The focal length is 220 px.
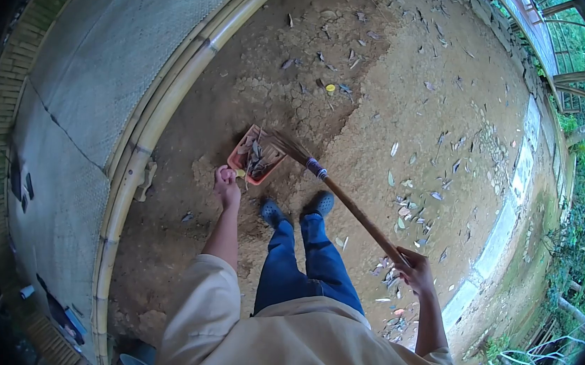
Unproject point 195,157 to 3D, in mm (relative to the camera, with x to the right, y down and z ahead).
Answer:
(-598, -152, 1243)

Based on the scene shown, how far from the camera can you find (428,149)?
138.8 cm

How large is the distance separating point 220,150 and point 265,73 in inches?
21.97

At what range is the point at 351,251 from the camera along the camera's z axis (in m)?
1.41

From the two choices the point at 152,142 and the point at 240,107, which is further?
the point at 240,107

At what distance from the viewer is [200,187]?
4.150 feet

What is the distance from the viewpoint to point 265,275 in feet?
2.29

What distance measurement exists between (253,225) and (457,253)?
6.151ft

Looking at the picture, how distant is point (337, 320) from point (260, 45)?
1492 millimetres

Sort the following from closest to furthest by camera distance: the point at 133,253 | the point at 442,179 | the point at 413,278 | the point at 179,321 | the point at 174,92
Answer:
the point at 179,321, the point at 413,278, the point at 174,92, the point at 133,253, the point at 442,179

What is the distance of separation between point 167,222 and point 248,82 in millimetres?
1048

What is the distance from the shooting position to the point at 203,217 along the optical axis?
4.317 feet

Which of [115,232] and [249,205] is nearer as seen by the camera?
[115,232]

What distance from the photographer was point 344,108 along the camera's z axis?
1.28 meters

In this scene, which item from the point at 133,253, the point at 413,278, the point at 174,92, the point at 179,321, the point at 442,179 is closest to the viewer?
the point at 179,321

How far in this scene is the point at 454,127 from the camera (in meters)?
1.39

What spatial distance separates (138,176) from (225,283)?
0.63 meters

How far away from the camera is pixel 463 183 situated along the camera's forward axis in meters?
1.44

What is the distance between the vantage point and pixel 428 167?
4.570 feet

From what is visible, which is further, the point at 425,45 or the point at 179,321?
the point at 425,45

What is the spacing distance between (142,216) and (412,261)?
150.3cm

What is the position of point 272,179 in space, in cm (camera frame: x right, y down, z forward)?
(-11.6, -1.6, 129.1)

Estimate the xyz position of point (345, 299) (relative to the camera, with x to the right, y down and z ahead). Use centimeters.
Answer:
(14.9, 33.7, 54.1)
